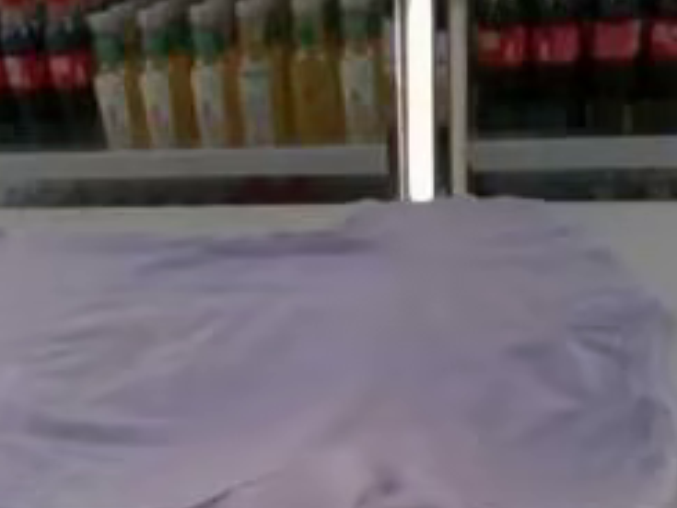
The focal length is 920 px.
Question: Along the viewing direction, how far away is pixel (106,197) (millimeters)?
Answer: 1675

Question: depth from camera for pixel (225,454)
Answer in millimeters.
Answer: 419

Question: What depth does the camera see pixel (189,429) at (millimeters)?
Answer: 444

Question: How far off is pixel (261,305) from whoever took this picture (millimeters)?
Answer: 583

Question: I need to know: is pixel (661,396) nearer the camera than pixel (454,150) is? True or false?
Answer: True.

